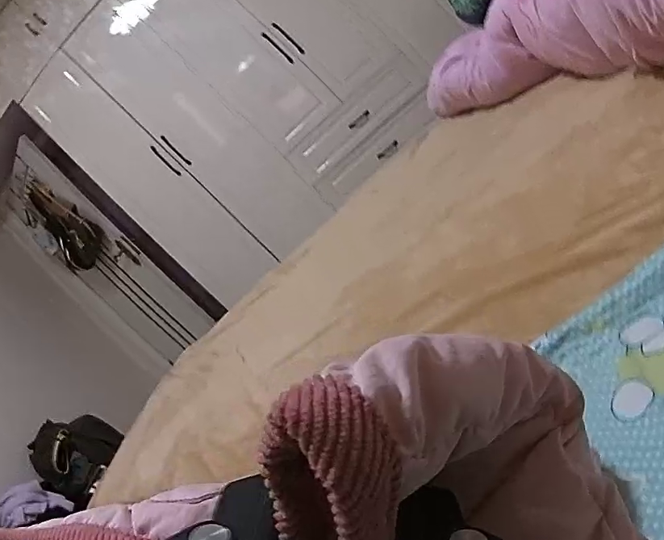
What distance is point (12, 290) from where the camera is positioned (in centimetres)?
272.7

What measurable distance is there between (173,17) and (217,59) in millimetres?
345

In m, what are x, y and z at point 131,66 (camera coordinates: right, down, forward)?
(-1.026, -1.074, 2.273)

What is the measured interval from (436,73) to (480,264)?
921mm

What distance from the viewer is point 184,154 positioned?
95.23 inches

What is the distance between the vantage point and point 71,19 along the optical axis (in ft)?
7.117

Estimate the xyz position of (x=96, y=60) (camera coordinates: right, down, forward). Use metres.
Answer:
(-1.235, -1.135, 2.252)

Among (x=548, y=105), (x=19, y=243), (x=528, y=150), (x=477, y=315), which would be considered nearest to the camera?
(x=477, y=315)

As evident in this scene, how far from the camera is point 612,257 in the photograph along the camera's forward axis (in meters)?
0.374

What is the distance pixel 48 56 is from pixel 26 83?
20.4 cm

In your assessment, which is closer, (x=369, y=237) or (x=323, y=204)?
(x=369, y=237)

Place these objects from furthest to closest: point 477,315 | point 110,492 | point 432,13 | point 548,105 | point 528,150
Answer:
point 432,13, point 110,492, point 548,105, point 528,150, point 477,315

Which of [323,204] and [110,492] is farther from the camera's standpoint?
[323,204]

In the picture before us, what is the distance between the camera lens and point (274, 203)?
2.505 m

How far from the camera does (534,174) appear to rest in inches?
25.27

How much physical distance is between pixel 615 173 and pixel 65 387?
2.938 meters

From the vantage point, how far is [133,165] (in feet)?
7.947

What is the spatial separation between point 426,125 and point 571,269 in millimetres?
2135

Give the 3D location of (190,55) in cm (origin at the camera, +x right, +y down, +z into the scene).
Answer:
(-71.1, -109.8, 227.3)

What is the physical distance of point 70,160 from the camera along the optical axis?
98.87 inches

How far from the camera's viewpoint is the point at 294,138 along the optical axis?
7.917 ft

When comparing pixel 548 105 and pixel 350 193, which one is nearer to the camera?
pixel 548 105

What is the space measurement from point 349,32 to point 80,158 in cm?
154.8
